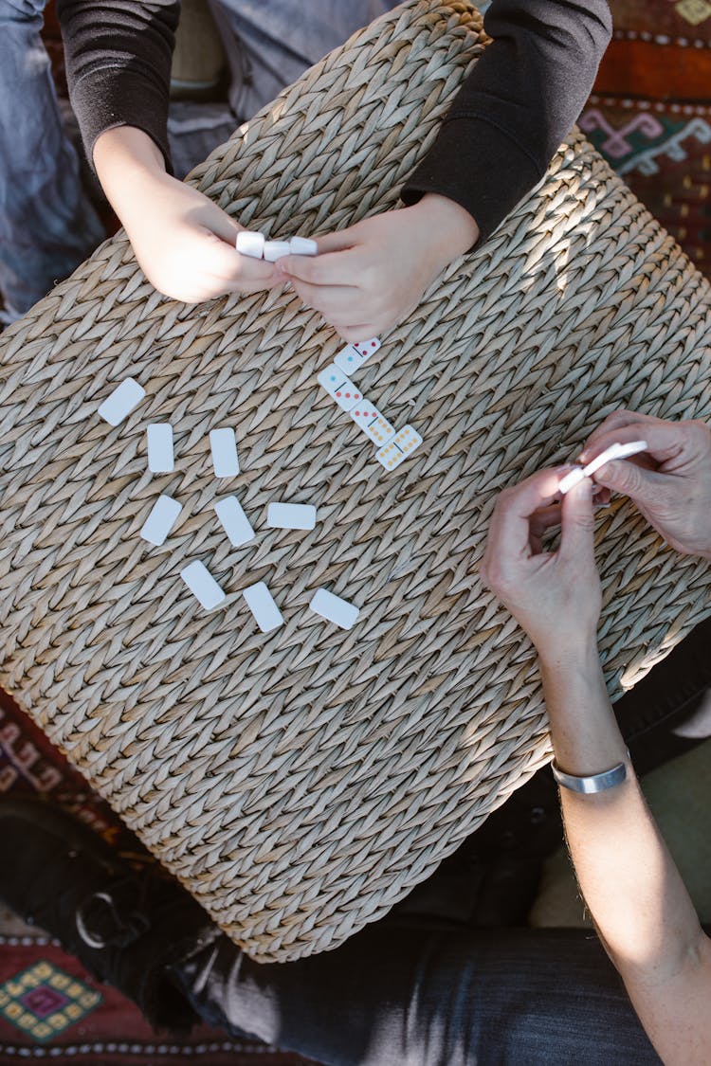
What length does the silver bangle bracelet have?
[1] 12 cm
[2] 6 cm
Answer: 2
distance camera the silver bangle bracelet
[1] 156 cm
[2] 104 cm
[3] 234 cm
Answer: 2
